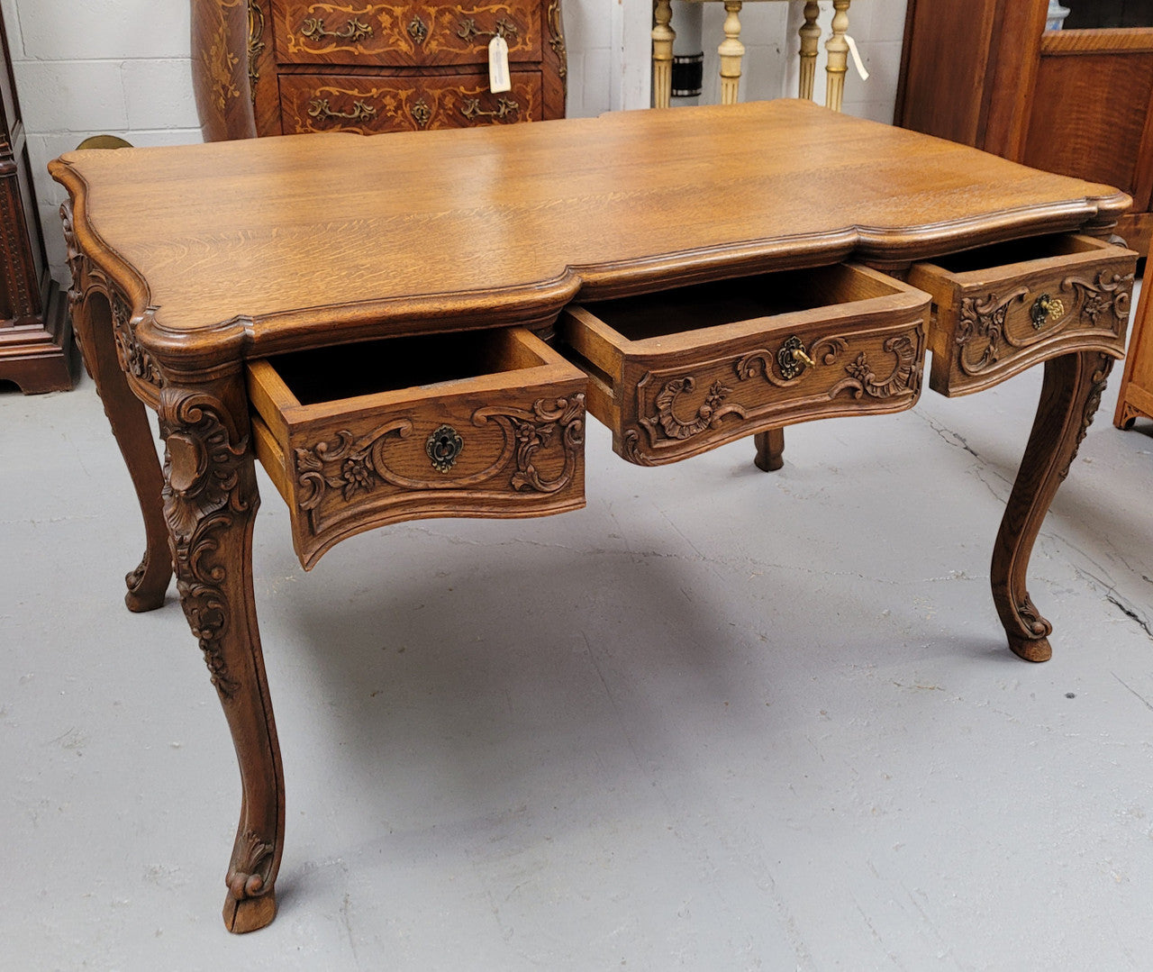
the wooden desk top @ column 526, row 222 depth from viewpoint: 8ft
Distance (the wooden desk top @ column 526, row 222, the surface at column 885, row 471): 4ft
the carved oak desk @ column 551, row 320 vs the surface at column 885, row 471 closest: The carved oak desk @ column 551, row 320
